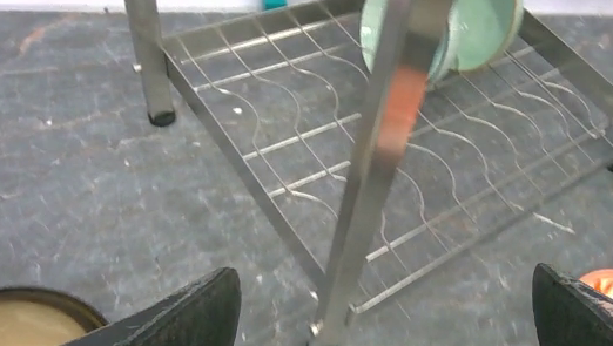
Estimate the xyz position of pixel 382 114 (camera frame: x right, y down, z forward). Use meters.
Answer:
(0.027, -0.020, 0.175)

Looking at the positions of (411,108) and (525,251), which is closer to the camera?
(411,108)

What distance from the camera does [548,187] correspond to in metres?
0.482

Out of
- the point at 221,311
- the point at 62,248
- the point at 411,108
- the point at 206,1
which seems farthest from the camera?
the point at 206,1

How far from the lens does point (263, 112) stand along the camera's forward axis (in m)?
0.511

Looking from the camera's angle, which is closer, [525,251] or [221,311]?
[221,311]

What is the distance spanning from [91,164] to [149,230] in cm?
8.3

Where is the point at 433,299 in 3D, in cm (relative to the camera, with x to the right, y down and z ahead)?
(10.4, 10.3, 39.8)

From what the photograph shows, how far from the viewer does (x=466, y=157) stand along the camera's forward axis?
19.54 inches

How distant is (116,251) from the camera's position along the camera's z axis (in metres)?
0.408

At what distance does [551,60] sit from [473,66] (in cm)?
10.3

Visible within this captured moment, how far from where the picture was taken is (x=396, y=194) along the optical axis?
1.513 feet

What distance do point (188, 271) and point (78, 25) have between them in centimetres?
30.5

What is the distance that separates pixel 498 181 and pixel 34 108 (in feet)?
1.398

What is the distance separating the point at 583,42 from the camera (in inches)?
25.21

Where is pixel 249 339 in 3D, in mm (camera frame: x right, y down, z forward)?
(-40, 121, 371)

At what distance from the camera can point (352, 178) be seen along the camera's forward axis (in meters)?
0.208

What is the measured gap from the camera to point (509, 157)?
501mm

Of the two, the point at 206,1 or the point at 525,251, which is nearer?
the point at 525,251

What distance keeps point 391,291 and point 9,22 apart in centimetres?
45.0

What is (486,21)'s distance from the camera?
488mm

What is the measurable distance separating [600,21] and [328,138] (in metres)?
0.469

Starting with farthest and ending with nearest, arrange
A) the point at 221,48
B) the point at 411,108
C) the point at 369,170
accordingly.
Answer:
the point at 221,48, the point at 369,170, the point at 411,108
